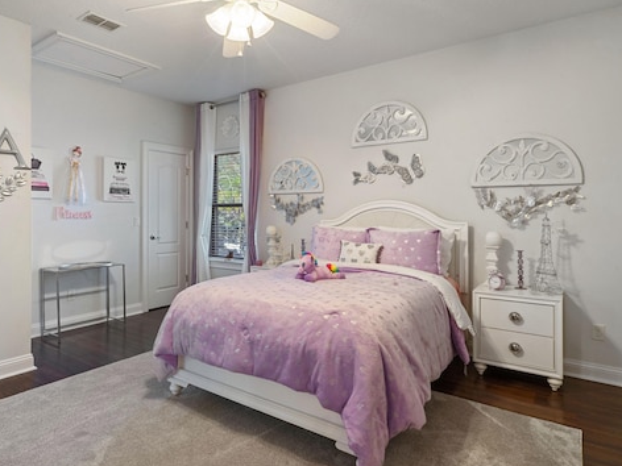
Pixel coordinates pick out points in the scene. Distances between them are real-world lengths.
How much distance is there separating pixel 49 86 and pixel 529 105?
14.7 ft

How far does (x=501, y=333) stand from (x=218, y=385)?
2.05 meters

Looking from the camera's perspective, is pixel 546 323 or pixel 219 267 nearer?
pixel 546 323

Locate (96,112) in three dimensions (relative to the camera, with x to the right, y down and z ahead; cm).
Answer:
(-243, -136, 431)

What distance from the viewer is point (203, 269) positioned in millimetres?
5172

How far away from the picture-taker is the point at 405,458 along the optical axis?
211cm

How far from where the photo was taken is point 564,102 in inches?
128

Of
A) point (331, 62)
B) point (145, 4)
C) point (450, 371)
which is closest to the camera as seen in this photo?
point (145, 4)

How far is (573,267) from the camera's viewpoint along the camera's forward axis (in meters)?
3.27

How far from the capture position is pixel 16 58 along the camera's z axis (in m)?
2.93

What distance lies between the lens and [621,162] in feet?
10.1

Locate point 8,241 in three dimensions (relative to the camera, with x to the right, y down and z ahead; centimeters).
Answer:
(-236, 7, 295)

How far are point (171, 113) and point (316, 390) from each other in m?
4.37

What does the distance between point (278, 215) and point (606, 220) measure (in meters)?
3.01

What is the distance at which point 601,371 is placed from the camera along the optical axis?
10.5 ft

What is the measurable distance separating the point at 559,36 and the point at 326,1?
1861 millimetres

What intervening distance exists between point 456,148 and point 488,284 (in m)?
1.22

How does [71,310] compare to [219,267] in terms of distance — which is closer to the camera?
[71,310]

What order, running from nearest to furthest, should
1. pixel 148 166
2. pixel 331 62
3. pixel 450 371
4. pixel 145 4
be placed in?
pixel 145 4
pixel 450 371
pixel 331 62
pixel 148 166

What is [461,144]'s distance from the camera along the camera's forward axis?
12.0 ft

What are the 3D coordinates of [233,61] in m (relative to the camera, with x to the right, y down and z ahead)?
(-0.77, -1.70, 3.85)

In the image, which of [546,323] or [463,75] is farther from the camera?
[463,75]

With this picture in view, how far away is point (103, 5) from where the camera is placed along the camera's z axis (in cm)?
274
